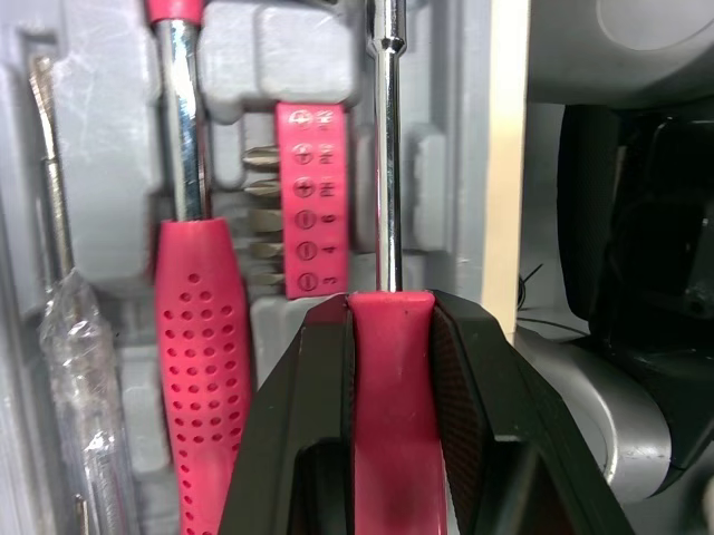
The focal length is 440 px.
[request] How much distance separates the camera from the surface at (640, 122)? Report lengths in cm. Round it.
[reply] Maybe 24 centimeters.
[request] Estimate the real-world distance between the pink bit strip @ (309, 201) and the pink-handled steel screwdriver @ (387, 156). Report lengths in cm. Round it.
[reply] That's roughly 2 centimeters.
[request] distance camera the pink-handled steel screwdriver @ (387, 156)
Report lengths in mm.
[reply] I'd estimate 99 millimeters.
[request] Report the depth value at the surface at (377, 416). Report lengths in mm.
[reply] Around 84 millimeters.
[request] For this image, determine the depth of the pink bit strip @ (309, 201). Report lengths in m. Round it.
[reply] About 0.11 meters from the camera.
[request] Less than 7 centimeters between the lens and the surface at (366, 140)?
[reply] No
